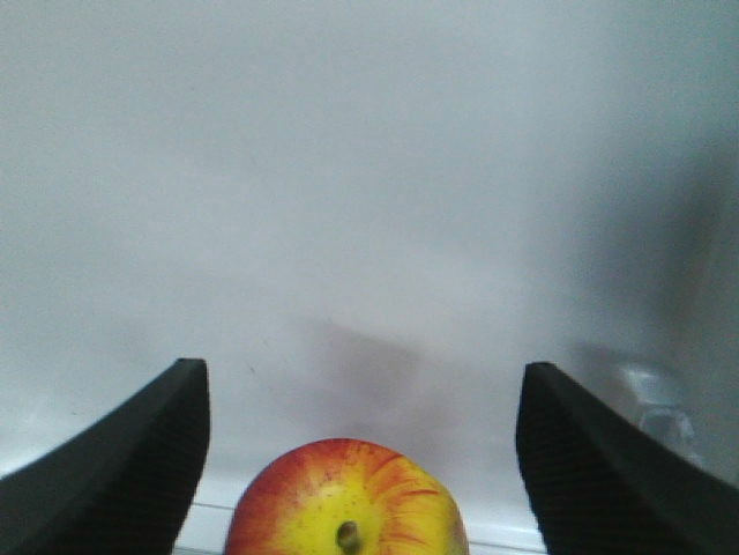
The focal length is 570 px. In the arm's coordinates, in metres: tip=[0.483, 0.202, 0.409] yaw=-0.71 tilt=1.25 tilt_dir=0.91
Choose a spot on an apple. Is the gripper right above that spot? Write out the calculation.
Apple: at (345, 509)
Spot straight below the gripper: (394, 538)
Error right in the picture ≈ -0.013 m
Error up in the picture ≈ 0.010 m
Picture right, in the arm's axes = (cos(yaw), sin(yaw)) = (cos(-0.71), sin(-0.71)) = (0.758, -0.652)
Picture up, in the arm's axes = (-sin(yaw), cos(yaw)) = (0.652, 0.758)
Move = error right × picture right + error up × picture up = -0.013 × (0.758, -0.652) + 0.010 × (0.652, 0.758) = (-0.003, 0.016) m
Target = tip + move = (0.483, 0.202) + (-0.003, 0.016) = (0.480, 0.218) m
Distance to move = √((-0.003)² + 0.016²) = 0.016 m
Lined up (within 0.02 m)? 0.016 < 0.02, so yes
